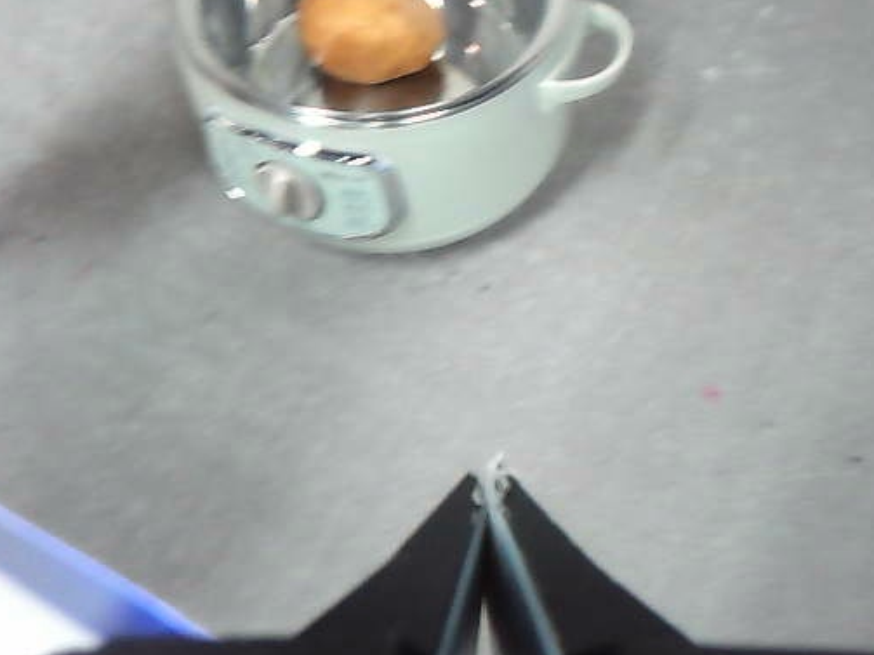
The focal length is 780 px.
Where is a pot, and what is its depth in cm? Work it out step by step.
Position in the image: (445, 171)
Endpoints: (186, 90), (605, 90)
Span in pixels = 605 − 186 = 419 px
Real span ≈ 23.6 cm
Depth = focal length × real span ÷ span in pixels = 780 × 23.6 ÷ 419 = 43.9 cm
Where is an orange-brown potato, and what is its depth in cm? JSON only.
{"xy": [372, 25], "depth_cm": 48.4}
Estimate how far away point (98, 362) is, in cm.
48.6
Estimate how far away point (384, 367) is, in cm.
48.9
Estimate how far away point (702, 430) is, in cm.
47.1
